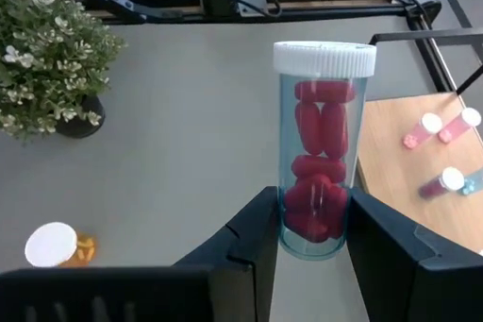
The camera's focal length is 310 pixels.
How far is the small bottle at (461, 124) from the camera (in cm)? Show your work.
Physical span ≈ 6.2 cm
Edges: (443, 141), (477, 111)
Apparent span = √((477 - 443)² + (141 - 111)²) = 45 px
Distance from the camera = focal length · physical span / apparent span = 310 · 6.2 / 45 = 42.7 cm
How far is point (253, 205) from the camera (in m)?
0.089
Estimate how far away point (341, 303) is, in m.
0.385
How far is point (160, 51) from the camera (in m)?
0.510
